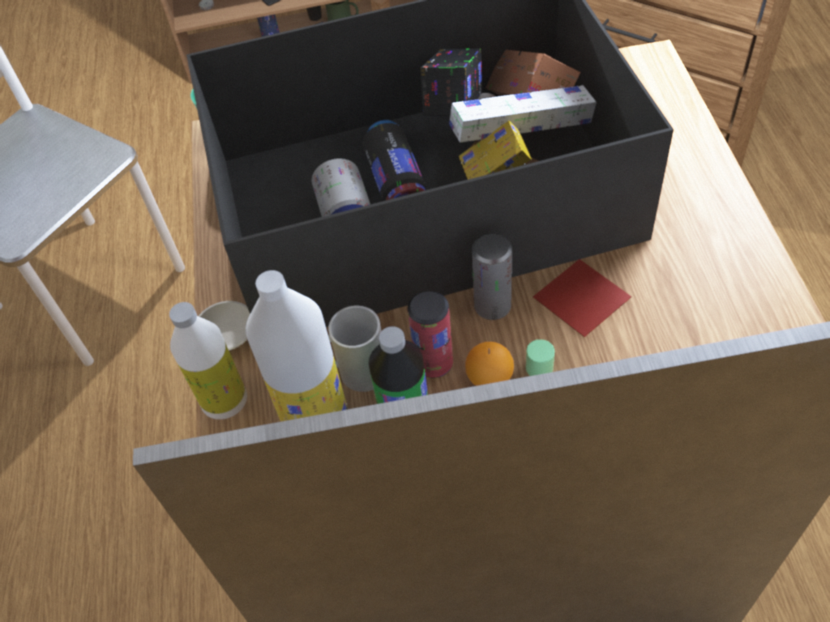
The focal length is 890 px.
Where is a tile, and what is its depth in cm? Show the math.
Pixel: (582, 297)
Edge pixels: (556, 277), (608, 317)
Apparent span = sqrt((608 - 556)^2 + (317 - 277)^2) = 66 px
Physical span ≈ 9.8 cm
Distance = focal length * physical span / apparent span = 890 * 9.8 / 66 = 132.2 cm
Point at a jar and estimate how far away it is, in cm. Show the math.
Pixel: (392, 161)
Edge pixels: (371, 168), (412, 153)
Apparent span = sqrt((412 - 371)^2 + (168 - 153)^2) = 44 px
Physical span ≈ 6.6 cm
Distance = focal length * physical span / apparent span = 890 * 6.6 / 44 = 133.5 cm
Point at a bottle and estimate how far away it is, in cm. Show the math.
Pixel: (293, 351)
Edge pixels: (254, 354), (327, 334)
Apparent span = sqrt((327 - 254)^2 + (354 - 334)^2) = 76 px
Physical span ≈ 8.4 cm
Distance = focal length * physical span / apparent span = 890 * 8.4 / 76 = 98.4 cm
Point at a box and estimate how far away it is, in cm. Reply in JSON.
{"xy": [529, 74], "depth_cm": 134.4}
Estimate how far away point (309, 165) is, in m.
1.49
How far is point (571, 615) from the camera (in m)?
1.60
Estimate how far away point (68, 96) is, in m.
3.15
